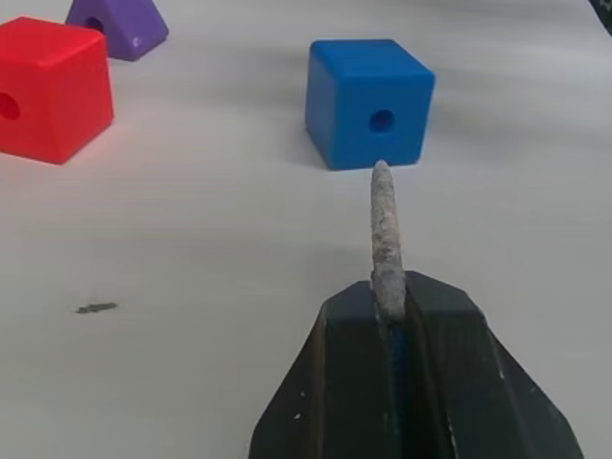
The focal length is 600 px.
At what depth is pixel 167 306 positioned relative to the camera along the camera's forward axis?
0.127m

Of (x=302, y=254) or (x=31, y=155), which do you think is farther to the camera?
(x=31, y=155)

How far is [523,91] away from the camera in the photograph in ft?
0.769

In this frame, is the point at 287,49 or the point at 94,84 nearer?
the point at 94,84

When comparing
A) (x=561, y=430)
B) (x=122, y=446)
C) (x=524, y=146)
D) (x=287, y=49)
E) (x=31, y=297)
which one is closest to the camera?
(x=561, y=430)

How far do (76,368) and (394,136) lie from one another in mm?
106

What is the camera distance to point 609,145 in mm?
202

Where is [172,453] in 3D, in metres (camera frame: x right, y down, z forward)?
(-0.022, 0.037, 0.099)

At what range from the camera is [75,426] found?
10.3 cm

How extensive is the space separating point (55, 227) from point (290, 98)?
98 millimetres

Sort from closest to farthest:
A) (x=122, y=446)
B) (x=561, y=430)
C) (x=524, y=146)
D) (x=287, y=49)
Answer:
(x=561, y=430) → (x=122, y=446) → (x=524, y=146) → (x=287, y=49)

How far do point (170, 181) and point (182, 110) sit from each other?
0.144 ft

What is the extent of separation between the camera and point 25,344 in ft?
0.383

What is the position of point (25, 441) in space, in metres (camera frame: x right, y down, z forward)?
(-0.047, 0.035, 0.100)

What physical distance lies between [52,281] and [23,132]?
0.055 m

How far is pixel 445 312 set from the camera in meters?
0.078

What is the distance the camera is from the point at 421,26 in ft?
0.947

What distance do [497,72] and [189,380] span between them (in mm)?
197

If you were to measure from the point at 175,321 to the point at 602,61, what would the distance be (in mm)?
242

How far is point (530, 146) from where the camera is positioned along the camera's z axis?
0.197m

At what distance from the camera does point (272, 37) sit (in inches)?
10.25

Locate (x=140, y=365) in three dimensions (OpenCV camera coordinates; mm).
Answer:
(-31, 26, 114)

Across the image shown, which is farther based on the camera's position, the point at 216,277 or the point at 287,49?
the point at 287,49
